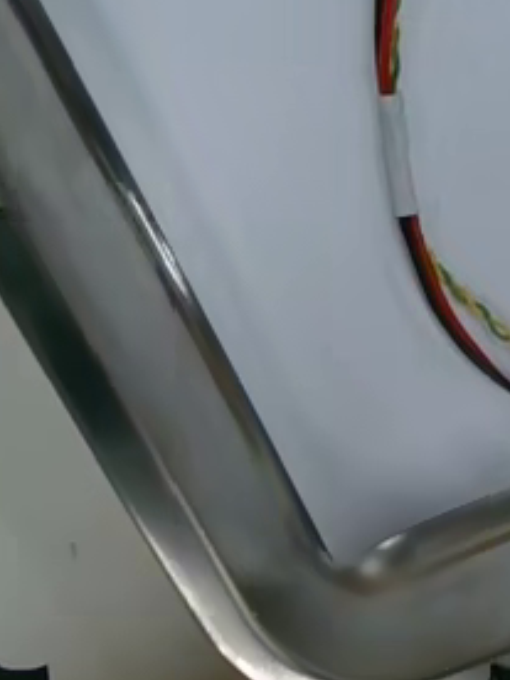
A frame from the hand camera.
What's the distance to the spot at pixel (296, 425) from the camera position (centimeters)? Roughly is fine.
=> I'd say 21 centimeters.
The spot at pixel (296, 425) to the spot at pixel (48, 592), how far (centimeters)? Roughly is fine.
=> Roughly 8 centimeters in a straight line.
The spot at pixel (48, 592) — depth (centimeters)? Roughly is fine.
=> Somewhere near 24 centimeters.
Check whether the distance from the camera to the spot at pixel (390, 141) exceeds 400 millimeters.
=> No.
